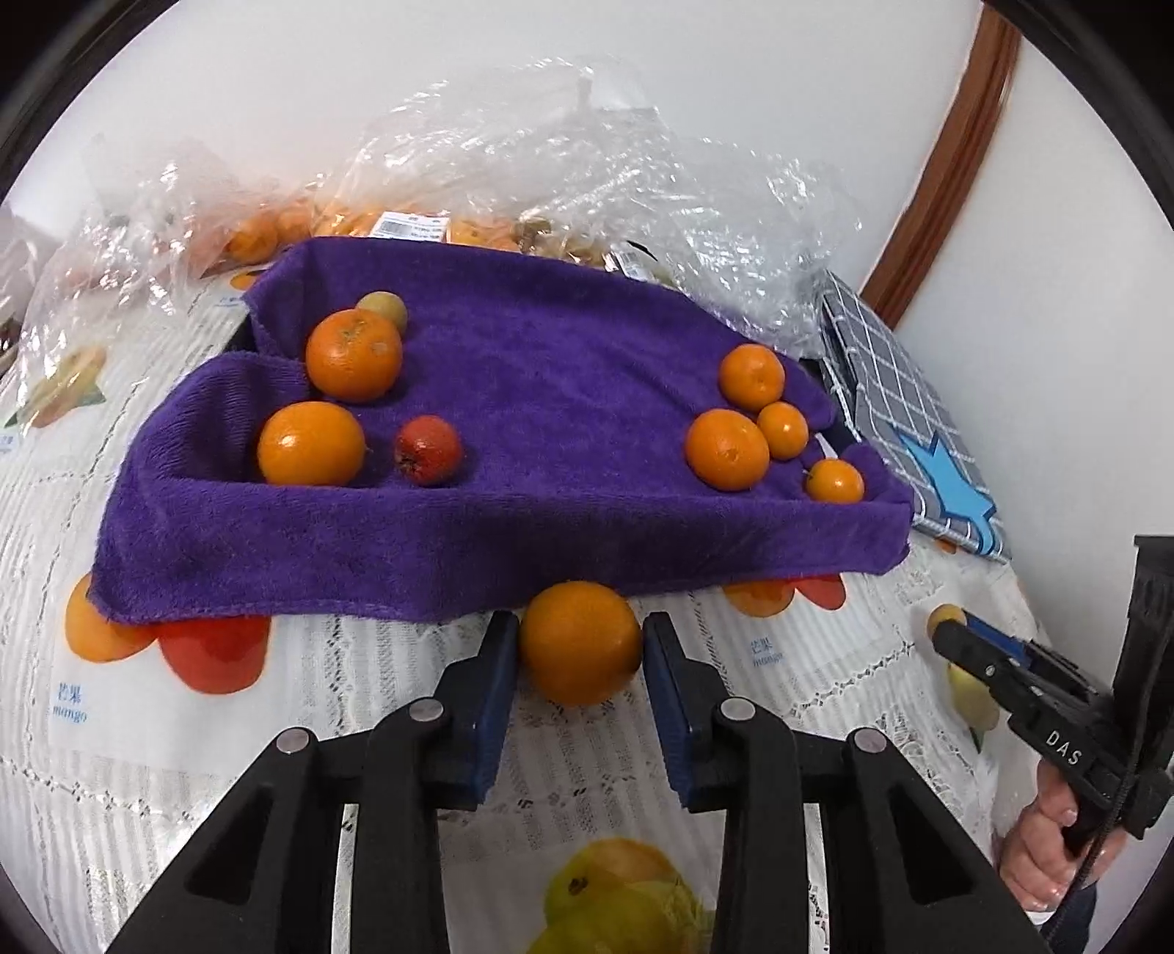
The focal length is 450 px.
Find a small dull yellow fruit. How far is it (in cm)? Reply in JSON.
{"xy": [393, 306], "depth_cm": 19.1}
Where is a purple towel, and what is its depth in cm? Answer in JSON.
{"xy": [572, 379], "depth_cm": 23.1}
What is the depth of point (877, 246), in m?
0.494
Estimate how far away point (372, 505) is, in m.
0.104
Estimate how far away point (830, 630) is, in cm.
17.9
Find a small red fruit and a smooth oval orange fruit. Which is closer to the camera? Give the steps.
Small red fruit: at (430, 452), depth ≈ 14.2 cm
Smooth oval orange fruit: at (727, 452), depth ≈ 19.1 cm
Compare the depths: 14.2 < 19.1
Answer: small red fruit
